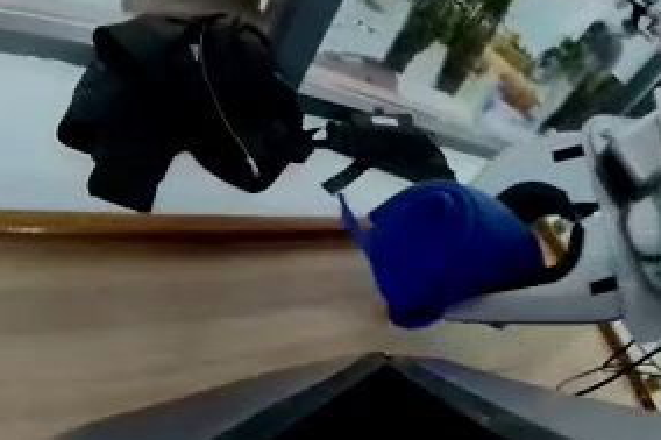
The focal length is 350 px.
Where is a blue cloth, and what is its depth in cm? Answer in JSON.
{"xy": [441, 245], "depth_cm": 14.1}
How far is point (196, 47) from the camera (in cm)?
54.6
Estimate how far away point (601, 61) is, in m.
1.24
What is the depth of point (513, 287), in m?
0.17
